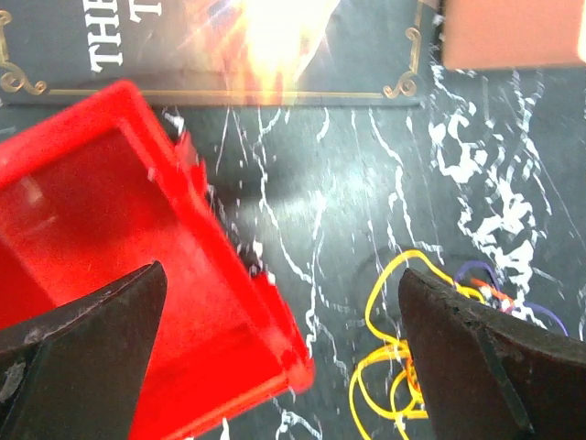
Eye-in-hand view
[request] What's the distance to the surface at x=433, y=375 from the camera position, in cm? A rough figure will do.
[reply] about 11 centimetres
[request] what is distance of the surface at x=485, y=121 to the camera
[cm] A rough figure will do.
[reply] about 24 centimetres
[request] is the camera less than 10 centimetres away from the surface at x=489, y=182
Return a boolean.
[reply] false
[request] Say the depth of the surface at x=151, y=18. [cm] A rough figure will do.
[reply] about 17 centimetres
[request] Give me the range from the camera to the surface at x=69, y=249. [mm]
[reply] about 206 millimetres
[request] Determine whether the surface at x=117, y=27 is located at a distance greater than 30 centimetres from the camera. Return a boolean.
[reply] false
